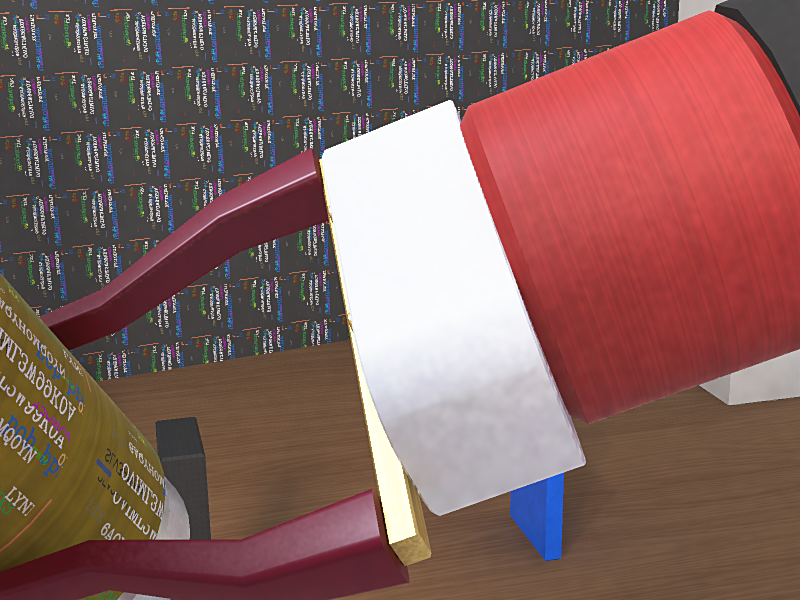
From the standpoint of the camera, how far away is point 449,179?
22.8 centimetres

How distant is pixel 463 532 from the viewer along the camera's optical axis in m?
2.427

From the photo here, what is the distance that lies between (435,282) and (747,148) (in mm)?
61

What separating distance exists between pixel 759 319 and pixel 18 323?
0.482 feet

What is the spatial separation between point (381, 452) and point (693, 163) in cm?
7.9

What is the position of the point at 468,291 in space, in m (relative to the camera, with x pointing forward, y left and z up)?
(0.205, -0.013, 0.002)

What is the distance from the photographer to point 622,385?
0.704 feet

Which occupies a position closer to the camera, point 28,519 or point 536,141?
point 536,141

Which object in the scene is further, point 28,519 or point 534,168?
point 28,519

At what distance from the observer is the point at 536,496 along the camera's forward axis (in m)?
2.316

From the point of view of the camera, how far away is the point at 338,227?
0.230 meters

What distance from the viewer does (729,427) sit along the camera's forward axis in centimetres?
295.8

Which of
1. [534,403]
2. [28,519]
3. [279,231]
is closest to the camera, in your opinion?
[534,403]

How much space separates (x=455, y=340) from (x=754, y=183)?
6.0cm

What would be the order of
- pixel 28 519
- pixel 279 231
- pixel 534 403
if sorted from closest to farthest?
pixel 534 403 < pixel 28 519 < pixel 279 231

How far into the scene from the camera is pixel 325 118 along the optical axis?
3462 mm

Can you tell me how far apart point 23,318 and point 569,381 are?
0.113 meters

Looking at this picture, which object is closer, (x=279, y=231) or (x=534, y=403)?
(x=534, y=403)

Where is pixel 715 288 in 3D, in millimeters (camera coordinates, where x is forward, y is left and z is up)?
(202, -57, 2)

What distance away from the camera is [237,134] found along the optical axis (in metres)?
3.351

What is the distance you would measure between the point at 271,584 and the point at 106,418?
0.072 metres

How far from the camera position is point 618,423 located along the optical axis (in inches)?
117.85

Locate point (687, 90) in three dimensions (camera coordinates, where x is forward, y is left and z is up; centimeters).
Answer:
(20.4, -5.3, 3.8)
